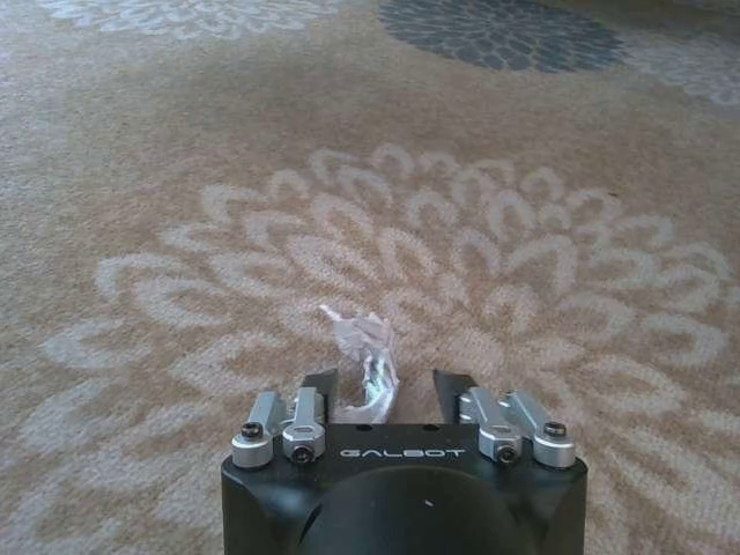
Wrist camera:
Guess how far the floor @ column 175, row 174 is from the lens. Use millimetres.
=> 356 millimetres
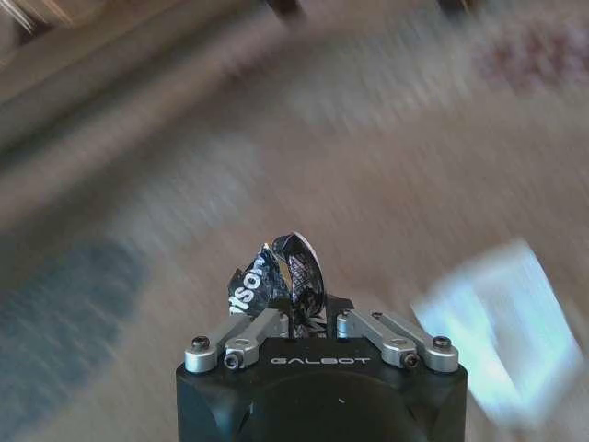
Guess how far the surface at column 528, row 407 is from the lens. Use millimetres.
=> 256 millimetres
